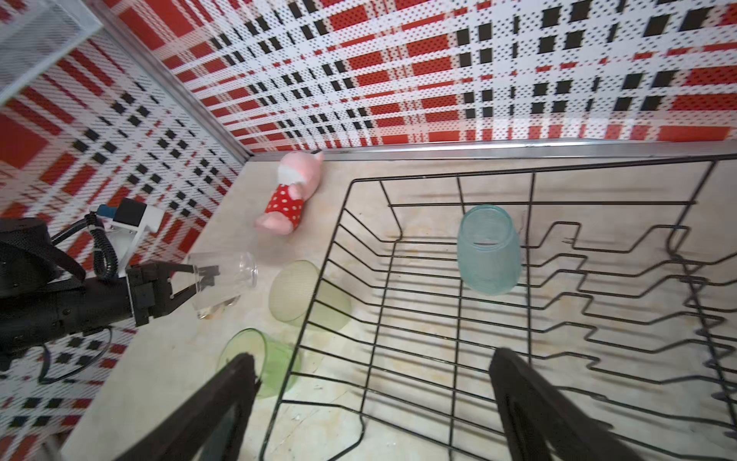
Q1. Robot, is the dish rack at column 615, row 314 under 0.5 metres from your finger tips?
A1. yes

Q2. What distance lies between the pale teal frosted tumbler at column 489, row 256 and the tips of the gripper?
A2. around 0.210 metres

Q3. Say whether the green cup at column 272, row 352 is less than 0.59 metres from the pincer tips.
A3. yes

